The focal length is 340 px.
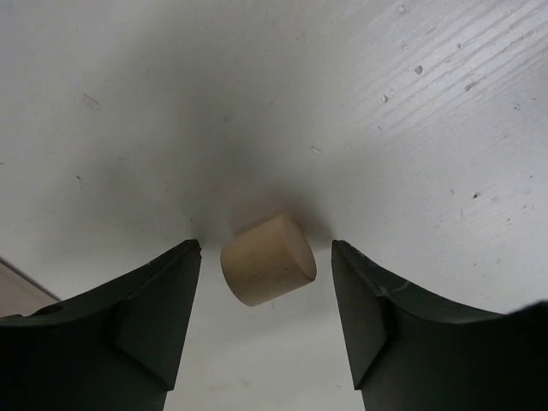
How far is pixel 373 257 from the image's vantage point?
0.526 feet

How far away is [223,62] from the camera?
107 mm

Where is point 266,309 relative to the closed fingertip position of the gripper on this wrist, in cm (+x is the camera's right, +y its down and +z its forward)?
(0.1, 3.8, 3.2)

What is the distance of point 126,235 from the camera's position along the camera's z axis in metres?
0.149

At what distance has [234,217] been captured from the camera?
144 millimetres

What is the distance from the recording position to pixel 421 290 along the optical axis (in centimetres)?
8.8

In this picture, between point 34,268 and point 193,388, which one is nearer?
point 34,268

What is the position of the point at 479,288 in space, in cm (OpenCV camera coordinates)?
(10.8, 4.2, 17.6)

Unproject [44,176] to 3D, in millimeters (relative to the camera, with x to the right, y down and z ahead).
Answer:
(-91, -13, 130)

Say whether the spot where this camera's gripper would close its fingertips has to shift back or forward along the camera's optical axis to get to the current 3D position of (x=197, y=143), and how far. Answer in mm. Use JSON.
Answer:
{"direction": "back", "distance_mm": 26}

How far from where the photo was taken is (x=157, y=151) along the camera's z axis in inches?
4.94

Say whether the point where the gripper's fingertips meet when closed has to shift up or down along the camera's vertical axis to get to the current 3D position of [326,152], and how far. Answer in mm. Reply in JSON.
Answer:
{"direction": "up", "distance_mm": 38}

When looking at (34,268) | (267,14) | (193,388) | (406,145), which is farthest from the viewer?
(193,388)

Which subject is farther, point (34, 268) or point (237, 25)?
point (34, 268)

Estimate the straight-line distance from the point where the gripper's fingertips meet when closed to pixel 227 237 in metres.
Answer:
0.017

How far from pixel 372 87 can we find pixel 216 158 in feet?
0.202

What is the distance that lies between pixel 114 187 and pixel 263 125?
0.066 m

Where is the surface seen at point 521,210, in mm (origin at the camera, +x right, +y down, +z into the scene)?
(107, 0, 145)

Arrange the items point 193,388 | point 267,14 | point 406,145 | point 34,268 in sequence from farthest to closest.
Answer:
point 193,388, point 34,268, point 406,145, point 267,14

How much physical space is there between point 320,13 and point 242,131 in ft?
0.148

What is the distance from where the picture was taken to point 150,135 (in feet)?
0.398

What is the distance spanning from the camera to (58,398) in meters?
0.060

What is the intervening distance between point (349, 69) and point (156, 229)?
10.1 centimetres

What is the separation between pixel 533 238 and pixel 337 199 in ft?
0.319

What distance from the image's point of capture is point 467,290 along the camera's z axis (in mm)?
176

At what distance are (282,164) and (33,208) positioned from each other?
0.106m
